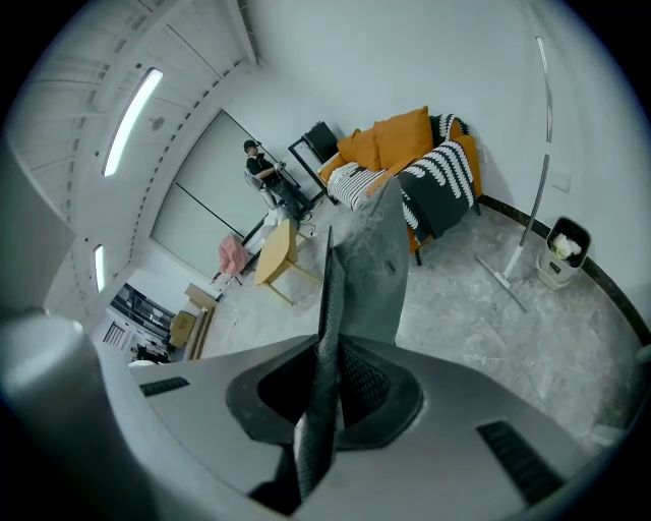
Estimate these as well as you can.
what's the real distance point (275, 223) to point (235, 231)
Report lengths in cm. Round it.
131 centimetres
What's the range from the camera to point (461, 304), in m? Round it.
0.62 metres
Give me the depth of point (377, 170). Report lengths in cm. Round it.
114 centimetres
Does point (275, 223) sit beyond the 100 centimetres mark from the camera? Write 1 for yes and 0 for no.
1
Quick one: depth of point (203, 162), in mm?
2211 millimetres
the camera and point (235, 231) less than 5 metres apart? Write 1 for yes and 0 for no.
1
